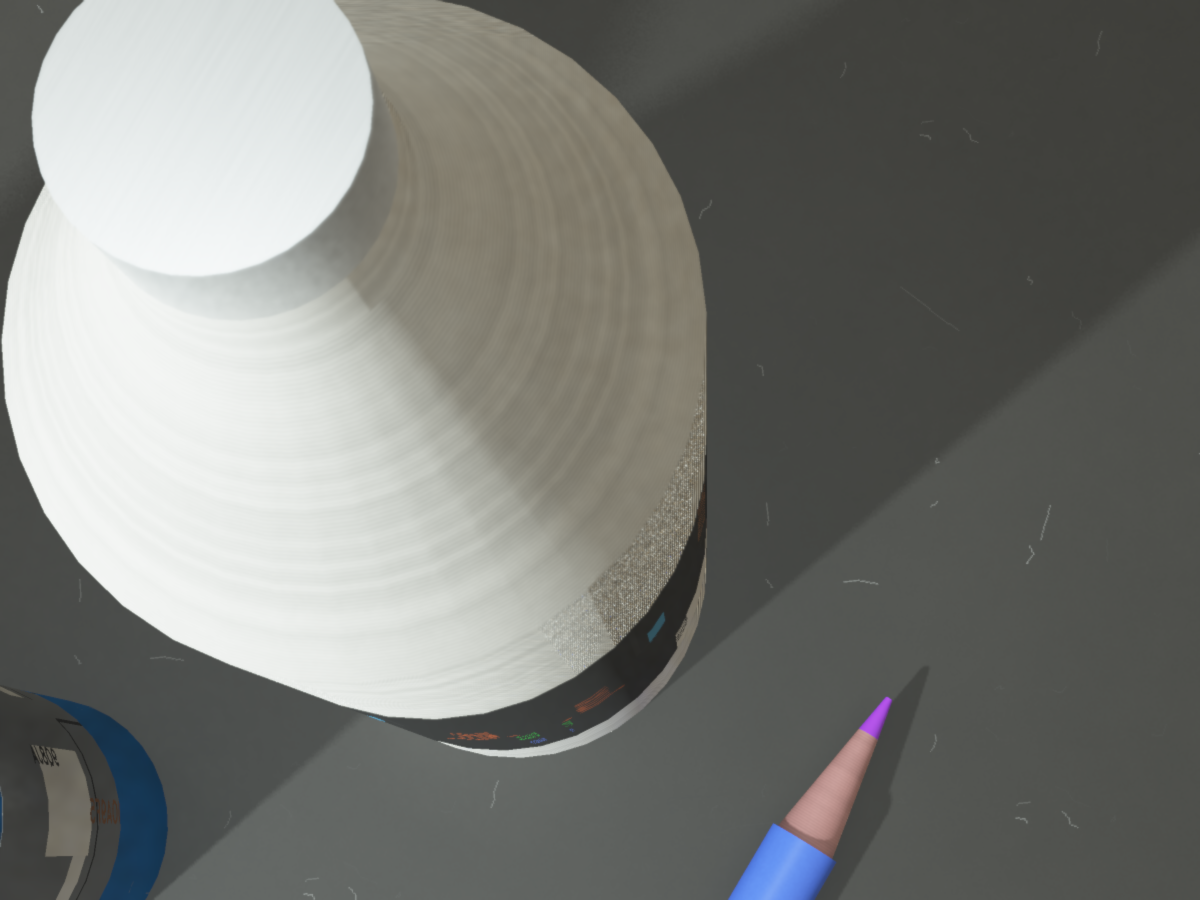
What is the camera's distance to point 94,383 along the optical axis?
0.225 metres

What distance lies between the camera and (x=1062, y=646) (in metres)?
0.478

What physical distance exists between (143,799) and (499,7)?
20.7 centimetres

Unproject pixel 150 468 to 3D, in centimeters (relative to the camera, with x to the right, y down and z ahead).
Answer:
(-4.9, 0.2, 22.7)

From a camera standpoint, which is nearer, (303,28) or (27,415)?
(303,28)

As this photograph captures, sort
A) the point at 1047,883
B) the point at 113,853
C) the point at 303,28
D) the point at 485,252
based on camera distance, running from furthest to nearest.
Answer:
the point at 1047,883, the point at 113,853, the point at 485,252, the point at 303,28

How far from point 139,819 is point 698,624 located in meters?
0.132

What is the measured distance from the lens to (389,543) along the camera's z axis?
0.758 ft

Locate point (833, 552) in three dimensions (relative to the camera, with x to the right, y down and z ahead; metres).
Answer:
(0.054, 0.024, 0.485)

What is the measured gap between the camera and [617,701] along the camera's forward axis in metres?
0.417

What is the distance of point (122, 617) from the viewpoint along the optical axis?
49.0cm

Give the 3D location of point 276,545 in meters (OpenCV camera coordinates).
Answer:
(-0.036, 0.011, 0.230)

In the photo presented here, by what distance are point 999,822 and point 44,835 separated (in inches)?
8.28

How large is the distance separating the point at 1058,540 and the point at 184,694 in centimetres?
20.6

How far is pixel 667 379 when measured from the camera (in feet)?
0.818

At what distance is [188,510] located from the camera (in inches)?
9.04

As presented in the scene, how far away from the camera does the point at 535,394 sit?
0.228m

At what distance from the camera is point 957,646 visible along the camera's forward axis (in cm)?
47.9

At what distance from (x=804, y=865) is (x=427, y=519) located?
25.0cm

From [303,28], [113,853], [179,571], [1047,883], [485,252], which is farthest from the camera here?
[1047,883]

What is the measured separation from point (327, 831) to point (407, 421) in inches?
11.01

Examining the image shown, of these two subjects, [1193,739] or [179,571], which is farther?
[1193,739]
